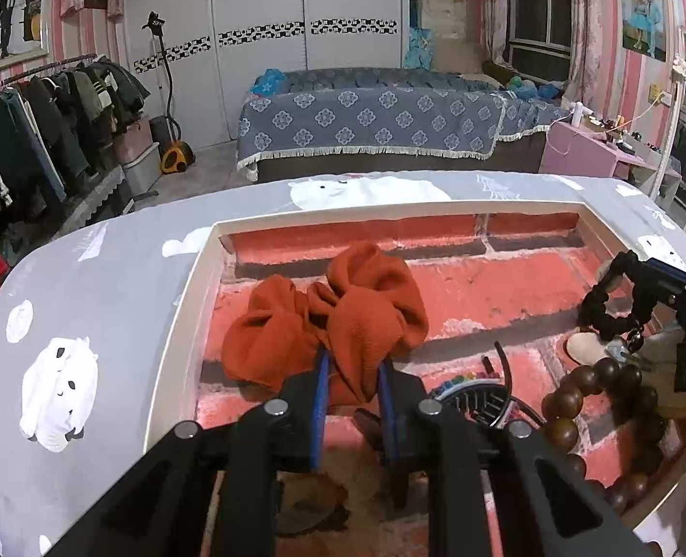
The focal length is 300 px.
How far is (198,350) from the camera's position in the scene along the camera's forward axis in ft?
0.51

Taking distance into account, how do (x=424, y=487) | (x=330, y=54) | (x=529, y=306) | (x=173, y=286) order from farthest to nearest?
(x=330, y=54)
(x=173, y=286)
(x=529, y=306)
(x=424, y=487)

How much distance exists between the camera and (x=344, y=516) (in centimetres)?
9.3

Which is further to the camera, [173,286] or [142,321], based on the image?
[173,286]

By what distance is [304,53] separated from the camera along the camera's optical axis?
7.776ft

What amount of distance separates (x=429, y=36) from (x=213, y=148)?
2.69 m

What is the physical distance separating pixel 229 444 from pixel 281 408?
0.02 meters

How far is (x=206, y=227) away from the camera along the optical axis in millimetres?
261

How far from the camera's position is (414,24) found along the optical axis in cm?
227.5

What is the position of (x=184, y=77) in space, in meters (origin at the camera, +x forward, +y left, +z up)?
(2.225, 1.648, 2.060)

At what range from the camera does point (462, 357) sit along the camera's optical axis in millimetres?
151

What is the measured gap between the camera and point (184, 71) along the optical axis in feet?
7.16

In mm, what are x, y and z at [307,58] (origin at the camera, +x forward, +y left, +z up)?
(2415, 374, 2228)

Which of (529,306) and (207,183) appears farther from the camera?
(207,183)

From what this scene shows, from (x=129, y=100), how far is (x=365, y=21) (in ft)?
7.73

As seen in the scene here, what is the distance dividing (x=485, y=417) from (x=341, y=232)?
158mm

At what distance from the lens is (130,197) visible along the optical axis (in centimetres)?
189.8

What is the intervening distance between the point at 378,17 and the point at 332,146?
7.756 ft

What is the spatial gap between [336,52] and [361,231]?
10.394 feet

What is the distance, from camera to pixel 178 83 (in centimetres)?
225.5

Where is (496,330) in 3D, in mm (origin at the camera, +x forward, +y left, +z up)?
(161, -92, -32)

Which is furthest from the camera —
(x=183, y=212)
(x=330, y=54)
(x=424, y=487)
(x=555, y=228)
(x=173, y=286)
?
(x=330, y=54)

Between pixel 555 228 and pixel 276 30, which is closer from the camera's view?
pixel 555 228
